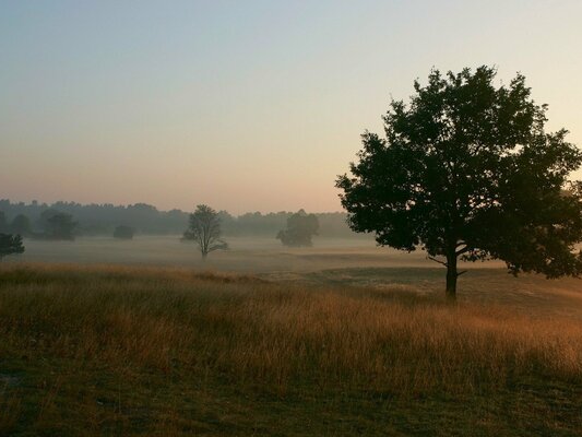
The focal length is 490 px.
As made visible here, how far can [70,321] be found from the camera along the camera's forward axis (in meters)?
11.1

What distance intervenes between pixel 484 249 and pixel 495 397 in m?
14.1

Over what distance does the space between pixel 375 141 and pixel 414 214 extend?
4.00 m

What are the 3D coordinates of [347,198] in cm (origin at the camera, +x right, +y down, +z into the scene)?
(267, -95, 2295)

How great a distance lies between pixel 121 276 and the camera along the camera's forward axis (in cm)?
2306

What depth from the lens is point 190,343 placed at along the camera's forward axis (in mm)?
10266

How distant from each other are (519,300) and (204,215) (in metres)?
57.0

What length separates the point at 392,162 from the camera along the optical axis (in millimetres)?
21083

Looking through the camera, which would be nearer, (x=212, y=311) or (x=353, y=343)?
(x=353, y=343)

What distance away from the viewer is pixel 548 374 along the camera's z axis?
29.8ft

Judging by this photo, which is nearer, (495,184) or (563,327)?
(563,327)

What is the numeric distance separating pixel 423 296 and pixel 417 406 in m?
16.2

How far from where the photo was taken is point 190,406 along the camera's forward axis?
6651mm

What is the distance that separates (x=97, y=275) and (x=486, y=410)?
19.2 metres

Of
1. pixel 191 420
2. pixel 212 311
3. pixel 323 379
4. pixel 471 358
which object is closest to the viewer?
pixel 191 420

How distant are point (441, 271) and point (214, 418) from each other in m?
42.0

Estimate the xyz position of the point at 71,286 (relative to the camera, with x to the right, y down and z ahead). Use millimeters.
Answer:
(-7305, 2274, 16503)

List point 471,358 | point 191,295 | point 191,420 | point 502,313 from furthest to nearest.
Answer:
point 502,313 > point 191,295 > point 471,358 > point 191,420

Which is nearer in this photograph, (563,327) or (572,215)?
(563,327)

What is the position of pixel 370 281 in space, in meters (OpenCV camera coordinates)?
(6.41, 5.05, 39.31)

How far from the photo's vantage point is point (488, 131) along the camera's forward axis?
67.3 ft

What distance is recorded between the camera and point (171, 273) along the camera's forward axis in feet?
94.2

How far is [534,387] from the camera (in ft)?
27.7
